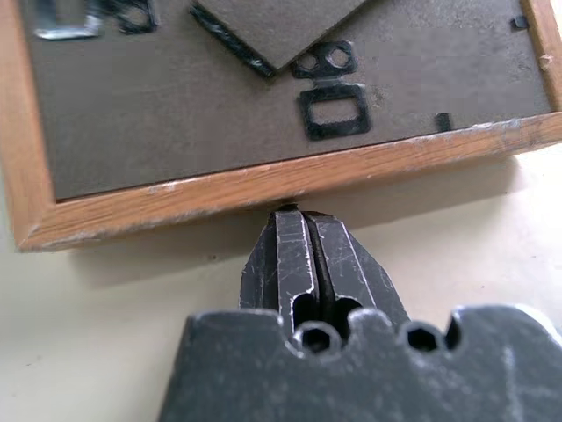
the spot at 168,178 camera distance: 94 millimeters.
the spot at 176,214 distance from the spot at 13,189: 41 millimeters.
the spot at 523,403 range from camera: 41 millimeters.
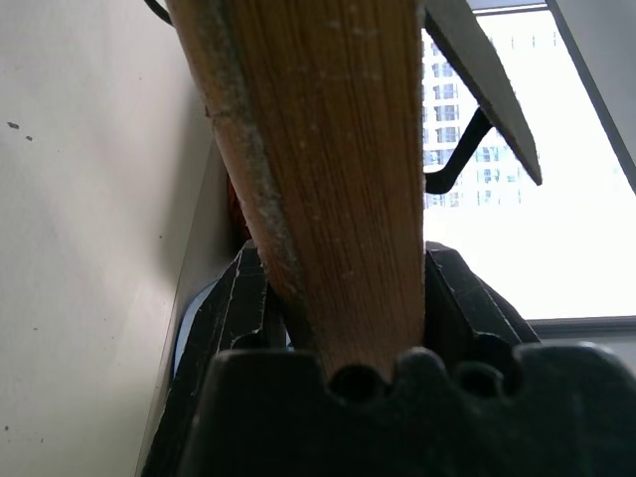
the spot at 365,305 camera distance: 68 millimeters.
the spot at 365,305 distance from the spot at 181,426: 38 millimeters.
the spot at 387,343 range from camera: 76 millimeters.
